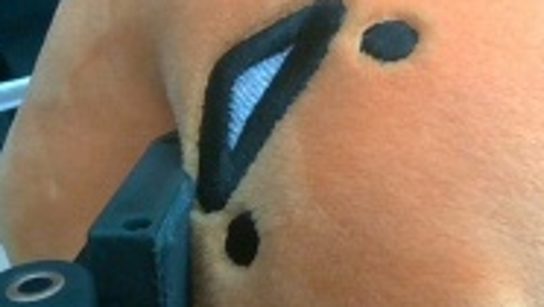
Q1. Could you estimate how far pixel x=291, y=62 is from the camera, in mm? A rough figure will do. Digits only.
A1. 80

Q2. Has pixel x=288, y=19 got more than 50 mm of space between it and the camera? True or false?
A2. True.

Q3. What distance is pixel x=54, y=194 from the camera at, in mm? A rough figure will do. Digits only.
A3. 119

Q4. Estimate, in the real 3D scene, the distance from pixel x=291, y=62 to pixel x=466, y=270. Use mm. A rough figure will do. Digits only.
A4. 33

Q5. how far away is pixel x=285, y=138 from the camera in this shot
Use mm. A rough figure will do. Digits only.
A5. 79

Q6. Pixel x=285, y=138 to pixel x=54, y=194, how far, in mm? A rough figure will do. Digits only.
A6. 57

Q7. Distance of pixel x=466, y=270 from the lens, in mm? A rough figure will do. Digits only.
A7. 70

